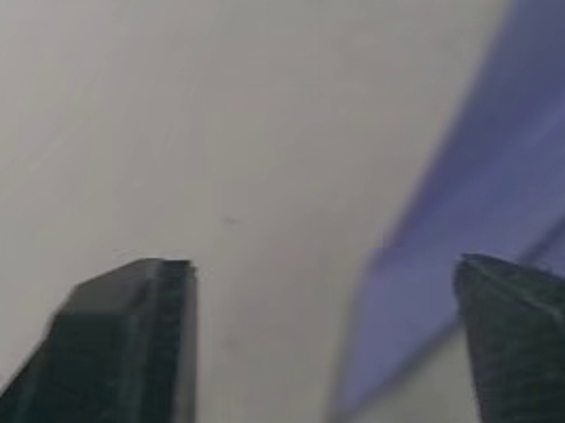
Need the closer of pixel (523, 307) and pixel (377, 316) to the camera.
pixel (523, 307)
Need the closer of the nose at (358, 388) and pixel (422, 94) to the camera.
nose at (358, 388)
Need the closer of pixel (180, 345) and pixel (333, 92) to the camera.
pixel (180, 345)
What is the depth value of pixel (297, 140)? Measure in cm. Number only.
17.1
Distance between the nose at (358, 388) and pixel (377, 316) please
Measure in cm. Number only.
1.4
